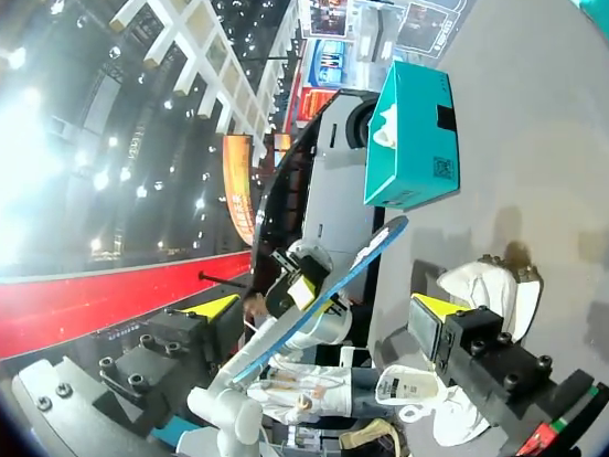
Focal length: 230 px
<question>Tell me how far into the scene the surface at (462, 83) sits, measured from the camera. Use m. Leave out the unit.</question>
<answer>0.33</answer>
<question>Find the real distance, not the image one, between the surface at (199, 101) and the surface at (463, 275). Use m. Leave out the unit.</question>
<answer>6.86</answer>
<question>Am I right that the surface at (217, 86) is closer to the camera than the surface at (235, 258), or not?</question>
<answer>yes</answer>
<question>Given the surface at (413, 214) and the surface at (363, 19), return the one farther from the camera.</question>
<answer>surface at (363, 19)</answer>
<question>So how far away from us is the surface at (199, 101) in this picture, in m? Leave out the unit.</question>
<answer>5.24</answer>
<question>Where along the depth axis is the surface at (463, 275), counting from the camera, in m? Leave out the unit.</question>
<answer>0.20</answer>
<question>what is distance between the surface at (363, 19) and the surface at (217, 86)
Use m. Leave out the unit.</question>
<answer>4.45</answer>
